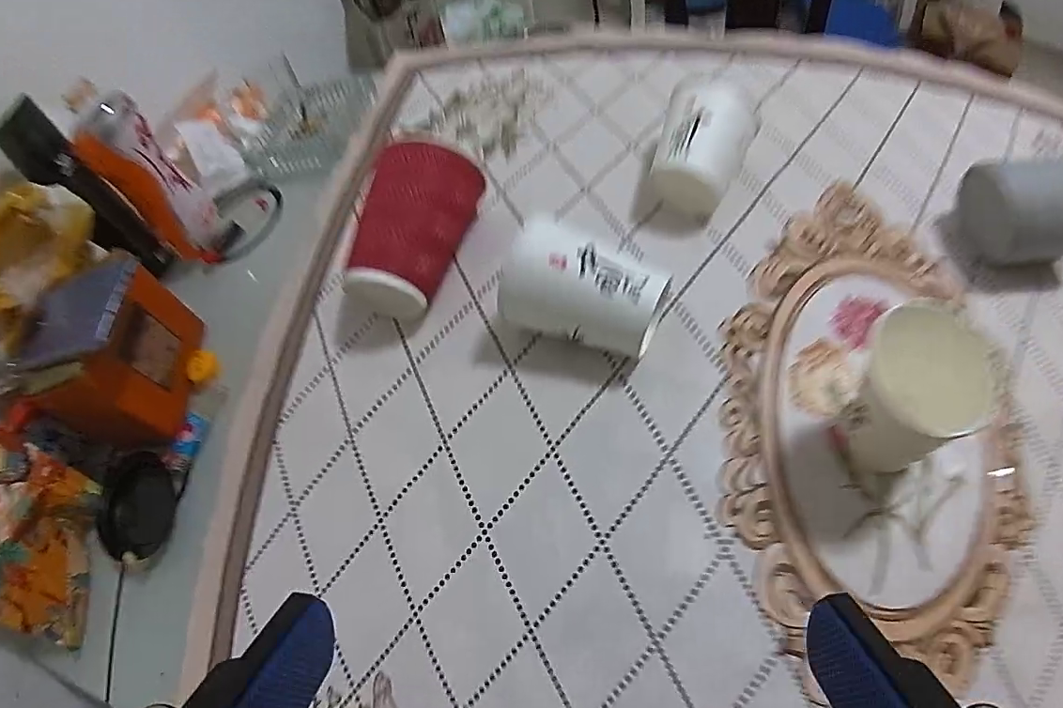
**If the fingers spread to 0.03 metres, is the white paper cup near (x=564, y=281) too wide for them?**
Yep

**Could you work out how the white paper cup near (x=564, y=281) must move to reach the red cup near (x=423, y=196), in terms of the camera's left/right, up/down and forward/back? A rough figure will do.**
Left by 0.09 metres, up by 0.07 metres and forward by 0.04 metres

